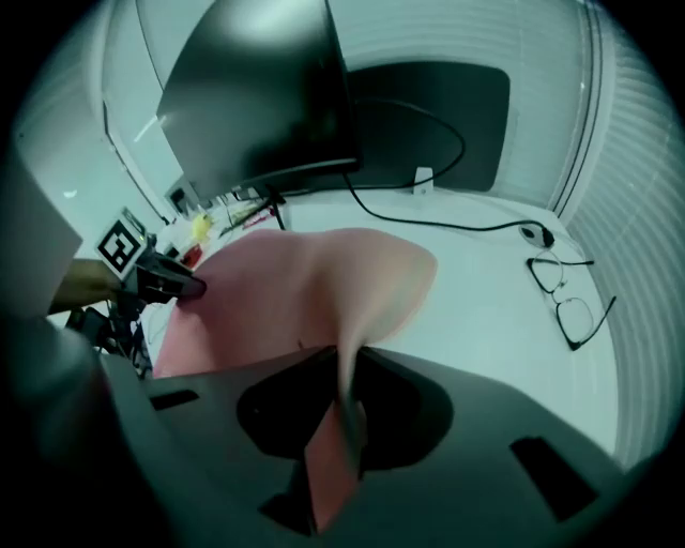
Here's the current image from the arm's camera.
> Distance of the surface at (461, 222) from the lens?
Approx. 0.240 metres
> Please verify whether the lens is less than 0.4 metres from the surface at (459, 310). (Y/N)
Y
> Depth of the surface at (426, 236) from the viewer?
Approx. 0.242 metres
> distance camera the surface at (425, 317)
Approx. 0.171 metres
